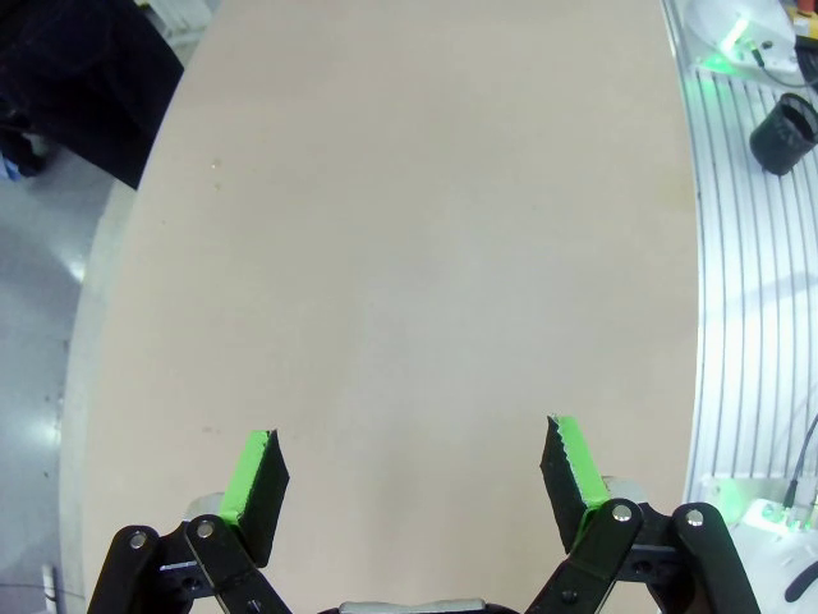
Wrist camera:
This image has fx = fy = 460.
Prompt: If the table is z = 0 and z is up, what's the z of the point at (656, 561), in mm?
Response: It's 288 millimeters up.

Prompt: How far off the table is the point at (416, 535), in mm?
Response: It's 0 millimeters up.

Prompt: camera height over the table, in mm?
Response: The camera is at 386 millimeters.

